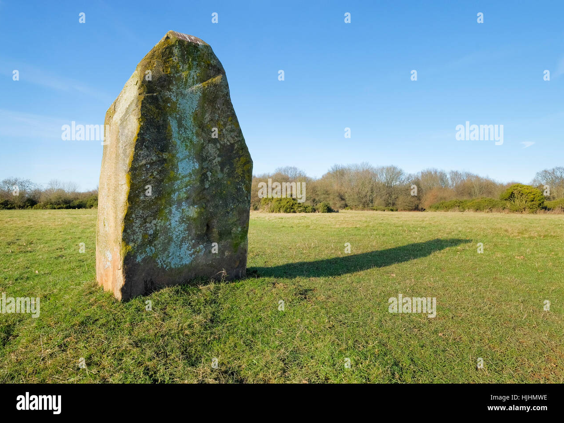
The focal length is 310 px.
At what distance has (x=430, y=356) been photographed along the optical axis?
4509 mm

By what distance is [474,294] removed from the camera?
730cm

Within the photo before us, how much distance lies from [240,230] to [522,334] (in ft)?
17.8

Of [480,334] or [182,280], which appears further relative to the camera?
[182,280]

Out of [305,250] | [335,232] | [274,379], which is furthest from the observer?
[335,232]

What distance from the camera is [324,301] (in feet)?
20.6

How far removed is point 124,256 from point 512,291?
28.4 feet

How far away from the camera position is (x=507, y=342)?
498cm

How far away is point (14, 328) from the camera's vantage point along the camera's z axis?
201 inches

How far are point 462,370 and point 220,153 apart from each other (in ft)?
18.0

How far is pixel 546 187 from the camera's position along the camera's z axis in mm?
30194

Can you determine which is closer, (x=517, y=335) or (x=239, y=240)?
(x=517, y=335)

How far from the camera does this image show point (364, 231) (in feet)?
59.5

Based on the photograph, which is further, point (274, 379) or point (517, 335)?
point (517, 335)

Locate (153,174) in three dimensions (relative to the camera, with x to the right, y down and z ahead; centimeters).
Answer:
(-235, -67, 575)

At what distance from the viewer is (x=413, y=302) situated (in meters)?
6.60

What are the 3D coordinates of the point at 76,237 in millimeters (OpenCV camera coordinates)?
(-10303, 1301, 15725)

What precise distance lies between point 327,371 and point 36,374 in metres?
3.75

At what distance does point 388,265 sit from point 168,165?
730 centimetres

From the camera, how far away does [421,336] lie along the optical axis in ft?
16.8

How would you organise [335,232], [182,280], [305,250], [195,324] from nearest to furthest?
[195,324] → [182,280] → [305,250] → [335,232]

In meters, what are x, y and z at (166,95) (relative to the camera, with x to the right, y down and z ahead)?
(-2.20, -2.20, 5.96)

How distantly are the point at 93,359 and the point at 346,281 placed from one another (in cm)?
562
